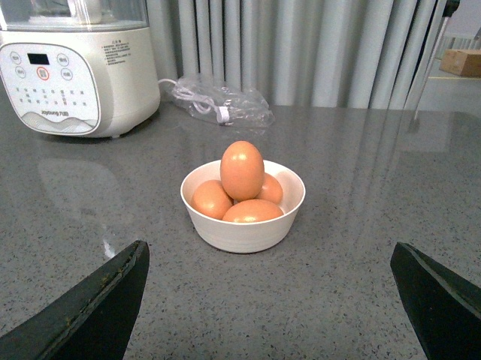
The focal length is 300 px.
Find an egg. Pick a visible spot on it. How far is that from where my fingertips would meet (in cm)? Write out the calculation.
Where the fingertips would meet: pixel (264, 250), depth ≈ 10.0 cm
Egg: pixel (241, 161), depth ≈ 26.9 cm
Ahead = object depth - fingertip depth = 26.9 - 10.0 = 16.9 cm
Right of the fingertips ≈ -0.7 cm
Down from the fingertips ≈ -4.2 cm
Total distance = √(ahead² + right² + down²) = √(16.9² + (-0.7)² + (-4.2)²) = 17.4 cm
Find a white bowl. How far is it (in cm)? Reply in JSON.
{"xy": [239, 238], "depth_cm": 25.2}
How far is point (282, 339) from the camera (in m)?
0.206
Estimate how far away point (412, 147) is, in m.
0.494
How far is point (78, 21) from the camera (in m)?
0.424
